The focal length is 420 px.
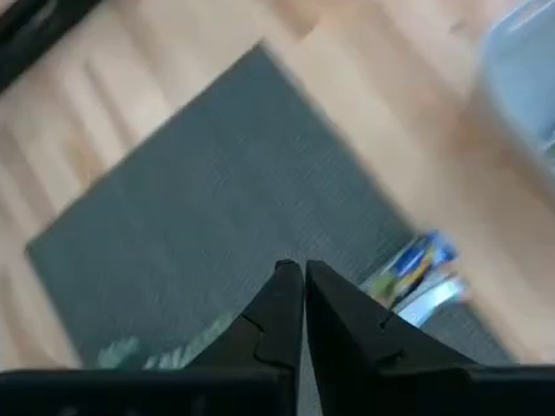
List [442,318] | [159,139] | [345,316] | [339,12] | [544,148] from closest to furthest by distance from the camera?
1. [345,316]
2. [544,148]
3. [442,318]
4. [339,12]
5. [159,139]

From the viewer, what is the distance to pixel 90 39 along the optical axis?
48.7cm

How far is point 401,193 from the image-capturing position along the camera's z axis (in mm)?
375

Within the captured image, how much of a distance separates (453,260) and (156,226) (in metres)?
0.29

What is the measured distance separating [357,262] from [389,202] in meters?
0.06

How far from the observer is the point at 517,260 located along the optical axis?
0.34 metres

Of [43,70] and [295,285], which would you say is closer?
[295,285]

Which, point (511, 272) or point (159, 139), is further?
point (159, 139)

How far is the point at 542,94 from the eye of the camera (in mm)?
349

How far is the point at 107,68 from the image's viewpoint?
0.47 meters

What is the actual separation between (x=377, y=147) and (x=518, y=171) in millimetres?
117

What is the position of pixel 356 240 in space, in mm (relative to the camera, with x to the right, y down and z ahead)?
(71, 29, 380)

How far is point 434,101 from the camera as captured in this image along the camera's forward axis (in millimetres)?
376

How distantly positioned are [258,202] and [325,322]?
0.33 metres

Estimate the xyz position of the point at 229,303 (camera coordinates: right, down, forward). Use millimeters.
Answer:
(-46, 92, 405)

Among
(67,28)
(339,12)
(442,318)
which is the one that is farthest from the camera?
(67,28)

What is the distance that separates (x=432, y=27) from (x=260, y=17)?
16.8 cm

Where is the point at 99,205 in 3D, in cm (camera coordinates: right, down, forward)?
(-19.6, -0.3, 45.7)

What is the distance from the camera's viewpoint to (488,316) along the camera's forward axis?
0.34 metres

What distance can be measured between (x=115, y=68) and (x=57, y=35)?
94 mm

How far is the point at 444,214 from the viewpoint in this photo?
1.190 feet

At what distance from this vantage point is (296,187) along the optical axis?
0.40m
